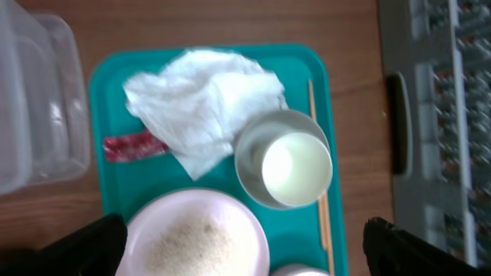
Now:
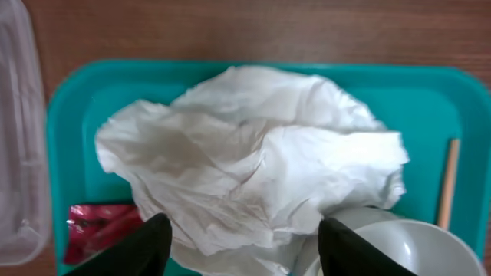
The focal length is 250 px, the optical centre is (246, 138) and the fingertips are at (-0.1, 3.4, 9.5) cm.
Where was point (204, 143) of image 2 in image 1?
[179, 89]
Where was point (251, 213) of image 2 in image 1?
[208, 117]
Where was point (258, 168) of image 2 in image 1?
[209, 95]
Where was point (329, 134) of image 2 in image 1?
[242, 75]
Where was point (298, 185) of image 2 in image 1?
[230, 104]
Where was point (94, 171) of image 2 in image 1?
[115, 117]
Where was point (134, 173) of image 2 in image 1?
[143, 107]
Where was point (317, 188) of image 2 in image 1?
[242, 107]
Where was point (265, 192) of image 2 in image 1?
[214, 107]
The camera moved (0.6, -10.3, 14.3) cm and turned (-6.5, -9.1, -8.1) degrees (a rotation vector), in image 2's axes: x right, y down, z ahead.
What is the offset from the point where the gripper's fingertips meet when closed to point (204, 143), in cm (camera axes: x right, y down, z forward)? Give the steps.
Match in image 1: (179, 89)
Lens distortion: small
Corrected for the turn = (179, 89) rotated by (6.5, 9.1, 8.1) degrees = (228, 54)
Parallax in y = 54 - 143 = -89 px
Pixels from centre = 54 - 138 = -84 px
Depth = (focal length × move down - pixels from centre × move ahead) / parallax = (250 × (-10.3) - (-84) × 14.3) / (-89) = (-2575 - (-1201.2)) / (-89) = -1373.8 / (-89) = 15.4 cm
Right of the camera = (x - centre x) × depth / focal length = (204 - 246) × 15.4 / 250 = -2.6 cm
Down from the camera = (y - centre y) × depth / focal length = (143 - 138) × 15.4 / 250 = 0.3 cm
Offset = (right, down, depth) - fingertips = (-2.6, 0.3, 15.4) - (-0.1, 3.4, 9.5) = (-2.5, -3.1, 5.9) cm
Is that point where the fingertips would close? no
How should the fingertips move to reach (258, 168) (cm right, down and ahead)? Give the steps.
Match in image 1: (209, 95)
Lens distortion: small
Corrected for the turn = (209, 95) rotated by (6.5, 9.1, 8.1) degrees = (257, 64)
Parallax in y = 64 - 168 = -104 px
Pixels from centre = 64 - 138 = -74 px
Depth = (focal length × move down - pixels from centre × move ahead) / parallax = (250 × (-10.3) - (-74) × 14.3) / (-104) = (-2575 - (-1058.2)) / (-104) = -1516.8 / (-104) = 14.6 cm
Right of the camera = (x - centre x) × depth / focal length = (258 - 246) × 14.6 / 250 = 0.7 cm
Down from the camera = (y - centre y) × depth / focal length = (168 - 138) × 14.6 / 250 = 1.8 cm
Offset = (right, down, depth) - fingertips = (0.7, 1.8, 14.6) - (-0.1, 3.4, 9.5) = (0.8, -1.6, 5.1) cm
Is that point where the fingertips would close? no
